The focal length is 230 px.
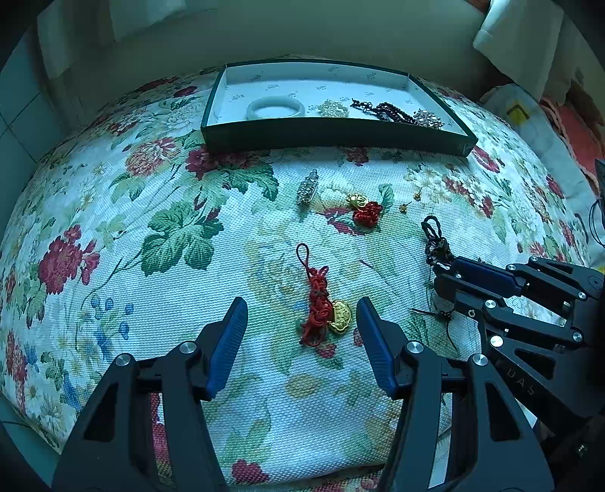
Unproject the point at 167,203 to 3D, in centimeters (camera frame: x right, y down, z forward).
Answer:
(-11.7, -3.5, 17.6)

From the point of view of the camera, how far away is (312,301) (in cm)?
13.9

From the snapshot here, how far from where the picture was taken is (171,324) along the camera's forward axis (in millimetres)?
129

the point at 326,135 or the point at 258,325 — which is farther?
the point at 326,135

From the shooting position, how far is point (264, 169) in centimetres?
20.0

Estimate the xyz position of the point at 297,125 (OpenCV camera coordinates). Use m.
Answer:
(-0.004, -0.107, 0.192)

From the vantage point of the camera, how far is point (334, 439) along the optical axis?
101mm

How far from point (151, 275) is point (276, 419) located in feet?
0.426

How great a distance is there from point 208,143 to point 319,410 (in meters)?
0.229

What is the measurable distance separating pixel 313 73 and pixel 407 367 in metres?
0.407

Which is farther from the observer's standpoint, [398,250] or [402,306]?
[398,250]

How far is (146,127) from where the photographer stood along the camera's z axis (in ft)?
0.777

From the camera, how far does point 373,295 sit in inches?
5.92

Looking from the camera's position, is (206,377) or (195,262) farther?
(195,262)

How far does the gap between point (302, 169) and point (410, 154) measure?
0.132 meters

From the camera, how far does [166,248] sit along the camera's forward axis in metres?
0.156

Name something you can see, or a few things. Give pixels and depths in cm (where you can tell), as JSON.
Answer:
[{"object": "floral tablecloth", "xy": [151, 235], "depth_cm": 16.0}, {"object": "gold ingot pendant", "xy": [340, 317], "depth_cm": 13.7}, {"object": "green tray", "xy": [333, 138], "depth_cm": 21.3}, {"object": "red knotted cord charm", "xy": [317, 303]}, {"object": "silver brooch", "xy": [307, 192], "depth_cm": 17.8}, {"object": "pale jade bangle", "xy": [275, 109]}]

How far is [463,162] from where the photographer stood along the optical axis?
24.2 cm
